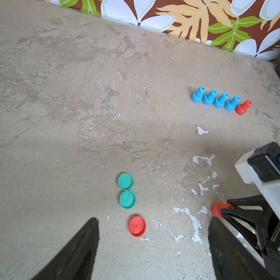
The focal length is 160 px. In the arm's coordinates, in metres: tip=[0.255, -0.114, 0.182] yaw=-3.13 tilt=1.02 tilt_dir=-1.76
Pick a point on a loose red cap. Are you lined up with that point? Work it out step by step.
Loose red cap: at (136, 225)
Where the gripper would land if lowered vertically: (120, 230)
Error right in the picture ≈ 0.024 m
Error up in the picture ≈ 0.007 m
Picture right, in the arm's axes = (cos(yaw), sin(yaw)) = (cos(-3.13), sin(-3.13)) = (-1.000, -0.012)
Picture up, in the arm's axes = (-sin(yaw), cos(yaw)) = (0.012, -1.000)
Move = error right × picture right + error up × picture up = 0.024 × (-1.000, -0.012) + 0.007 × (0.012, -1.000) = (-0.024, -0.007) m
Goal = tip + move = (0.255, -0.114) + (-0.024, -0.007) = (0.231, -0.121) m
Distance to move = √((-0.024)² + (-0.007)²) = 0.025 m
Lined up (within 0.02 m)? 0.025 ≥ 0.02, so no
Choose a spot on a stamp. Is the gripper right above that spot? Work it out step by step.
Stamp: at (218, 210)
Where the gripper would land if lowered vertically: (120, 230)
Error right in the picture ≈ 0.166 m
Error up in the picture ≈ 0.029 m
Picture right, in the arm's axes = (cos(yaw), sin(yaw)) = (cos(-3.13), sin(-3.13)) = (-1.000, -0.012)
Picture up, in the arm's axes = (-sin(yaw), cos(yaw)) = (0.012, -1.000)
Move = error right × picture right + error up × picture up = 0.166 × (-1.000, -0.012) + 0.029 × (0.012, -1.000) = (-0.166, -0.031) m
Goal = tip + move = (0.255, -0.114) + (-0.166, -0.031) = (0.089, -0.145) m
Distance to move = √((-0.166)² + (-0.031)²) = 0.169 m
Lined up (within 0.02 m)? 0.169 ≥ 0.02, so no
